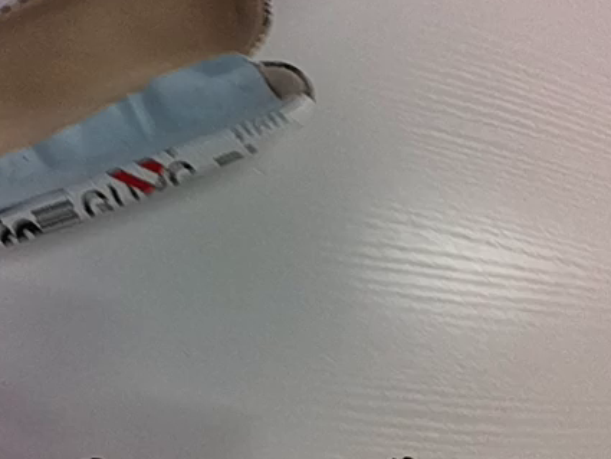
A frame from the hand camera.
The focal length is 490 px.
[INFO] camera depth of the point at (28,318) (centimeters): 19
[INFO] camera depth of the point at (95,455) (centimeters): 18
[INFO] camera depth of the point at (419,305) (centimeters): 20
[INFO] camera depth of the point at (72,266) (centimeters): 19
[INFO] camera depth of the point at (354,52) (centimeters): 21
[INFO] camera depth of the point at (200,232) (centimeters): 20
